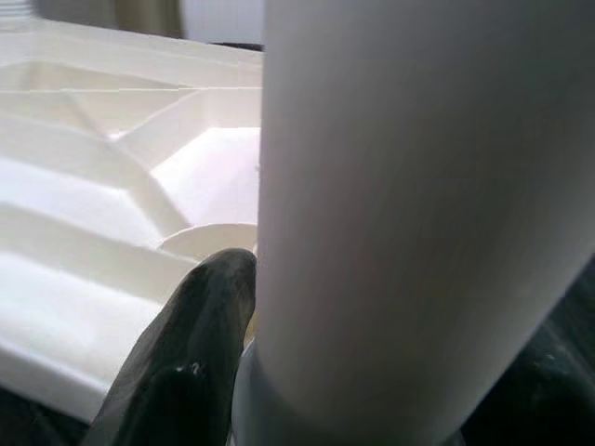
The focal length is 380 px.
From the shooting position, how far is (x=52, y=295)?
0.14 meters

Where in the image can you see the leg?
(418, 204)

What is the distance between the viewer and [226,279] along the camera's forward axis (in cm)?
7.3

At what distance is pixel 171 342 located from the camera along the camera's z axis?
6.0cm

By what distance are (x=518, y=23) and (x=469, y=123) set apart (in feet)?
0.03

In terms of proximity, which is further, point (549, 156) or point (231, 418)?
point (231, 418)

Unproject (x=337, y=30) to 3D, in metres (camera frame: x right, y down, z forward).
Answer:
(0.005, -0.022, 0.045)

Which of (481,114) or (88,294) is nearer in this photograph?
(481,114)

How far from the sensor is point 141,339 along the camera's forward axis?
66 mm

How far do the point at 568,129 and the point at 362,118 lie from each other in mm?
23

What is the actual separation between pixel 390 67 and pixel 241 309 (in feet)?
0.16

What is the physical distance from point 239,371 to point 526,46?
6.8 centimetres

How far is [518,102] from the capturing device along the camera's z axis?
4.1cm

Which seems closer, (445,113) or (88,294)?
(445,113)

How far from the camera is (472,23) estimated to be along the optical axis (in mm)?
38

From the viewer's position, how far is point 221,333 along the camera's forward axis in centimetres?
6.4

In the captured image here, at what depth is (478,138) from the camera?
0.140ft

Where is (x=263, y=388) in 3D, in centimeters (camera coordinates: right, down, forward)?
(-0.6, 3.0, 6.6)
